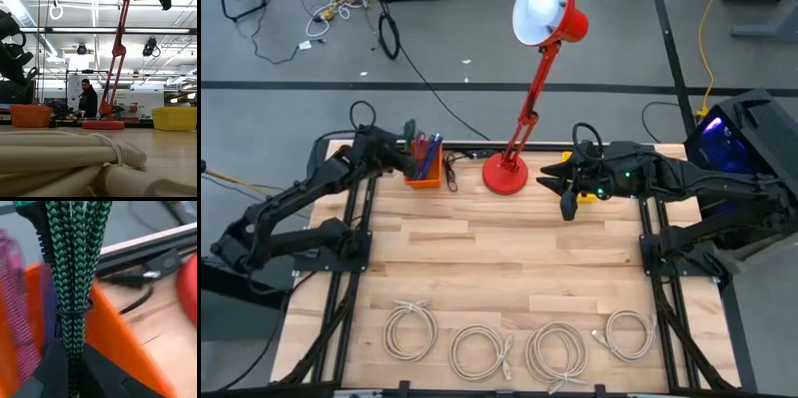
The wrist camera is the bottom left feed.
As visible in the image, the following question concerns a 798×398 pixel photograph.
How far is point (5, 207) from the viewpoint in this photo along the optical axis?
150.9 cm

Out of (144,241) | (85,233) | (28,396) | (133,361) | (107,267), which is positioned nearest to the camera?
(28,396)

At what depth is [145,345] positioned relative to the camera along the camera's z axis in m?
0.296

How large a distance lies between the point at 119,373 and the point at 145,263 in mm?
270

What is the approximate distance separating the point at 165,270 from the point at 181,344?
9.1 cm

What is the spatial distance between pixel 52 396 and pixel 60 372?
0.015 meters

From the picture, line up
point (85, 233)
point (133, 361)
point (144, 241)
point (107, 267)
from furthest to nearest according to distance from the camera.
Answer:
point (144, 241)
point (107, 267)
point (133, 361)
point (85, 233)

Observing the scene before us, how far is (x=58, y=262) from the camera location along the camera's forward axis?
87mm

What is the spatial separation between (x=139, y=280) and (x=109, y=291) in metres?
0.038

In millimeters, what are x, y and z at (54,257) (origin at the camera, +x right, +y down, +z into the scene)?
(-15, -14, 88)

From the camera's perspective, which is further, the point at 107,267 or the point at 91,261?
the point at 107,267

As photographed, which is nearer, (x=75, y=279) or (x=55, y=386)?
(x=55, y=386)

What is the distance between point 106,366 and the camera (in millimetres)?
83

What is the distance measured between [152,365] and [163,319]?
122 millimetres

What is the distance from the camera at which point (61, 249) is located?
85 mm

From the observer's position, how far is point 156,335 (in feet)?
1.006

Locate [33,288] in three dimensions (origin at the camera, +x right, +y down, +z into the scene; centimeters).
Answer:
(-6.0, -1.0, 23.7)

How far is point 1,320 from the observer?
242 millimetres

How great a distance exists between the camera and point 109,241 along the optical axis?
5.233 ft

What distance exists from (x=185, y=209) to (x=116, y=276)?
1.828 m

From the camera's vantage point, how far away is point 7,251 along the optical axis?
0.182m

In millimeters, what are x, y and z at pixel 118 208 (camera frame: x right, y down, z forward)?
(119, -590, 1780)
